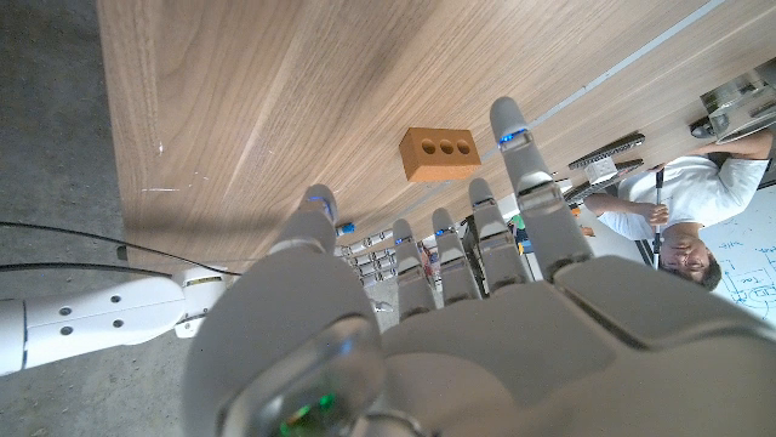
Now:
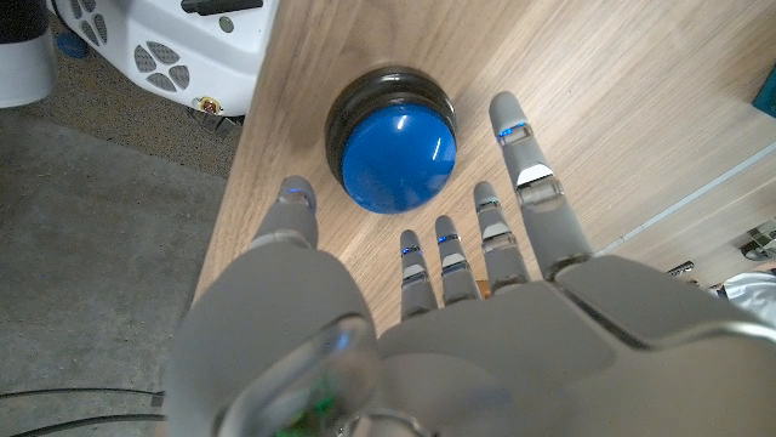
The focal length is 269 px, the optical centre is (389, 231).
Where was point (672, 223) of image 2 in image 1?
[636, 74]
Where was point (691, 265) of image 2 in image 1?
[642, 138]
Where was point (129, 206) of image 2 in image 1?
[20, 44]
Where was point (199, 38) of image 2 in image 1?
out of view
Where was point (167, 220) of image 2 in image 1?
[82, 68]
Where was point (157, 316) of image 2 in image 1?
[102, 180]
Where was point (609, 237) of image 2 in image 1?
[572, 84]
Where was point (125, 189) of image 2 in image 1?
out of view
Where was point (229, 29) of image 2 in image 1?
out of view
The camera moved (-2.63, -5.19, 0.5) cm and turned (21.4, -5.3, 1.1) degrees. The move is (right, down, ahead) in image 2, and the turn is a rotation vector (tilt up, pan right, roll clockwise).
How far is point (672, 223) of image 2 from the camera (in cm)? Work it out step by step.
In image 1: (636, 74)
Lens distortion: small, but non-square pixels can throw off triangulation
Estimated depth ≈ 37.5 cm
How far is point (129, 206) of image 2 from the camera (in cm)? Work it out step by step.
In image 1: (20, 44)
Lens distortion: small, but non-square pixels can throw off triangulation
Estimated depth ≈ 89.7 cm
